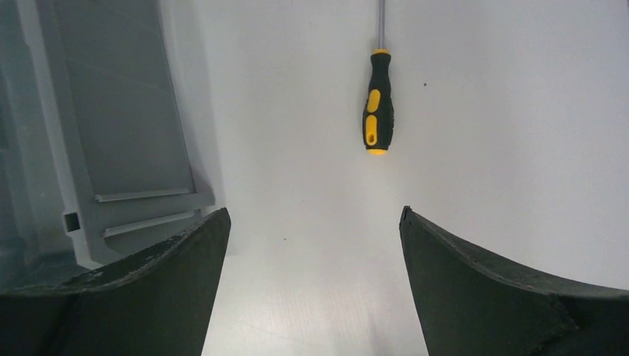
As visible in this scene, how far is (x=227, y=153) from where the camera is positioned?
0.368m

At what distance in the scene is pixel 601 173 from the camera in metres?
0.287

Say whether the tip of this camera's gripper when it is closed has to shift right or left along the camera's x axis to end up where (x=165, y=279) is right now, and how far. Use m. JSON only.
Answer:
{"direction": "left", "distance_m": 0.039}

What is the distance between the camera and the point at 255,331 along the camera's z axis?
1.197 feet

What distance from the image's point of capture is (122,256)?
237 millimetres

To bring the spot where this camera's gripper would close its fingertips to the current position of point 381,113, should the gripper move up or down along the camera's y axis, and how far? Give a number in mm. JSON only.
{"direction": "up", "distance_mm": 79}

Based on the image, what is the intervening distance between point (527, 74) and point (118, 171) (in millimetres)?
375

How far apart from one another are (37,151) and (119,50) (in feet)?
0.788

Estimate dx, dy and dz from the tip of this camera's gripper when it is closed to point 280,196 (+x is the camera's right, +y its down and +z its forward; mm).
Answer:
(-39, 4, 205)

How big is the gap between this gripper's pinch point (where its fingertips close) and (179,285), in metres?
0.069

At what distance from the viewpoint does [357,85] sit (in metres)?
0.333

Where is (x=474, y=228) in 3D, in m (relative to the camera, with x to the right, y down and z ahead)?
(0.154, 0.049, 0.311)

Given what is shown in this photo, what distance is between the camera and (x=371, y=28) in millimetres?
329

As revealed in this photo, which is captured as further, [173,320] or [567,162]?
[567,162]

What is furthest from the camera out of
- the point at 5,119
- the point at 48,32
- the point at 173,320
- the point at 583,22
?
the point at 5,119

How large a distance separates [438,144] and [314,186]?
13.3 centimetres

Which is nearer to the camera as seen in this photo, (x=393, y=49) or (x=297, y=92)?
(x=393, y=49)

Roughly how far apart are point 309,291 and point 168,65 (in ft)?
1.023

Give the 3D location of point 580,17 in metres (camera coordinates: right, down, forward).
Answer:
(0.239, -0.146, 0.288)

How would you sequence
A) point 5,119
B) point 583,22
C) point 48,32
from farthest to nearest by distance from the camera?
point 5,119, point 583,22, point 48,32

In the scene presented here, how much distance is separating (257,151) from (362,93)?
0.131 m

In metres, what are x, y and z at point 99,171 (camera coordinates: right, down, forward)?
(-0.166, -0.005, 0.242)

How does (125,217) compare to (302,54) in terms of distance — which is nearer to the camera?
(125,217)

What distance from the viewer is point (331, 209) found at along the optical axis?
0.342 meters

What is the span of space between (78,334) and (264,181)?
0.303 meters

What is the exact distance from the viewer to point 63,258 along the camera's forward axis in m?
0.413

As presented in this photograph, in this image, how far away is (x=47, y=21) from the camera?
8.81 inches
